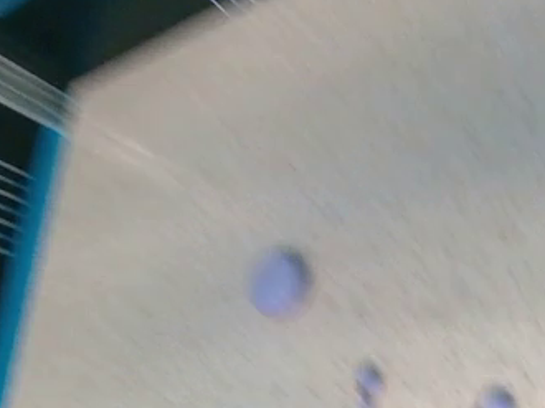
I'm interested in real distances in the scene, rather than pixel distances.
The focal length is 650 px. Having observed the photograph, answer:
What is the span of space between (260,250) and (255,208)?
42 millimetres

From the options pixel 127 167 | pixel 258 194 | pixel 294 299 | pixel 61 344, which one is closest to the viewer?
pixel 294 299

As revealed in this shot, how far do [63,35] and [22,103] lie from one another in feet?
0.441

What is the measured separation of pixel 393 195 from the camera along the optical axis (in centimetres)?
46.8

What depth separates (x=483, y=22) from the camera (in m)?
0.478

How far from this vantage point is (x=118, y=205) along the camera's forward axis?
2.304 ft

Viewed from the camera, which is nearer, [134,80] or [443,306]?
[443,306]

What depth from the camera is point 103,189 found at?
28.98 inches

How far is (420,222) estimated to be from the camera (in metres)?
0.445

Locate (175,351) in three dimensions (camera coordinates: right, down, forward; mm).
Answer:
(-84, 128, 555)

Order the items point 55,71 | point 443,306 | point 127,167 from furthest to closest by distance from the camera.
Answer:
point 55,71, point 127,167, point 443,306

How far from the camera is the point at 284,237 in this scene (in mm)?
523

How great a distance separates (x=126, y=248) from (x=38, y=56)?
32.5cm

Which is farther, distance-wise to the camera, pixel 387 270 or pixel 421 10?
pixel 421 10

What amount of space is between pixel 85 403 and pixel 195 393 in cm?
15.3

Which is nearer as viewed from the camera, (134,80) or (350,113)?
(350,113)

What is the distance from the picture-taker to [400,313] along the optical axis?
0.425m

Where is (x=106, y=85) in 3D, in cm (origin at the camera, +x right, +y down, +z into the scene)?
(-20.4, -14.4, 82.5)

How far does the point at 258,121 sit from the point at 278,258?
0.161 meters

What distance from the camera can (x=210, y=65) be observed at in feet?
2.262

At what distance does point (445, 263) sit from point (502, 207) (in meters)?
0.051

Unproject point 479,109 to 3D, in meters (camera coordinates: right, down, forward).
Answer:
(0.143, -0.064, 0.449)

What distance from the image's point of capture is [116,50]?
31.95 inches
